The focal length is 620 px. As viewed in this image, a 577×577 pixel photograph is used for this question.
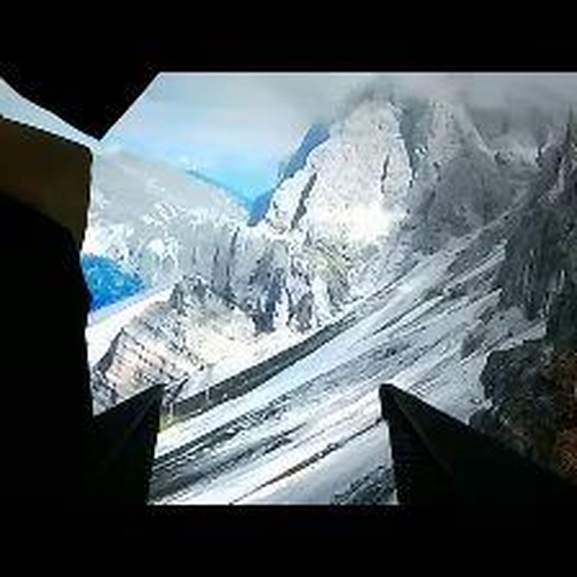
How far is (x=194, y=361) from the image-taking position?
1.572ft

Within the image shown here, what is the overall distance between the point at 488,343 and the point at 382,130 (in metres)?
0.195

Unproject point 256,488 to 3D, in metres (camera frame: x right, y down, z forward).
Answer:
(-0.010, 0.141, 0.463)

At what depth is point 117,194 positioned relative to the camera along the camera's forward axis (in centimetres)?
49.5

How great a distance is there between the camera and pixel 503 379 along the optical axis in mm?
491

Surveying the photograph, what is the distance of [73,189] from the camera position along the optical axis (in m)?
0.450

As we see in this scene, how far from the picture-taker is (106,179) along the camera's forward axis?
496 millimetres

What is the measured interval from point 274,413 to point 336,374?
5.6 cm

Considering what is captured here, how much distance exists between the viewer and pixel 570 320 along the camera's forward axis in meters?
0.508

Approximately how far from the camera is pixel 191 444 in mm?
470

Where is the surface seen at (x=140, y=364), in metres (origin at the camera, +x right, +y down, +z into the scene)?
(-0.100, 0.050, 0.479)

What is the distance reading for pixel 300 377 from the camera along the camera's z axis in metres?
0.479

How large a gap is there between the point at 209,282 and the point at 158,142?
0.122 metres

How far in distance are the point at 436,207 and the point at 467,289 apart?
0.072m

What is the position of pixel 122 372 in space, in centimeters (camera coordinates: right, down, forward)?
(-11.3, 5.6, 47.8)

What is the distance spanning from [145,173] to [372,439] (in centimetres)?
27.4

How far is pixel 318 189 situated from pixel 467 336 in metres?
0.168

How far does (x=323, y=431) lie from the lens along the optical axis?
0.471m
